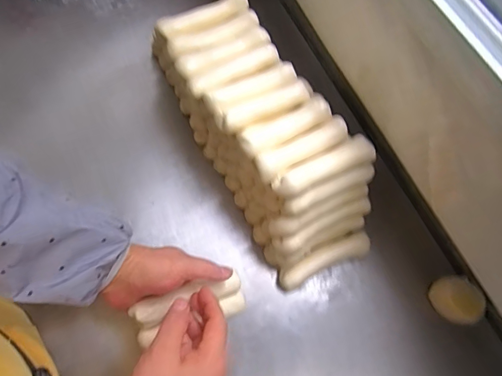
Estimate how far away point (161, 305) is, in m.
0.438
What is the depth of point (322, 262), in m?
0.517
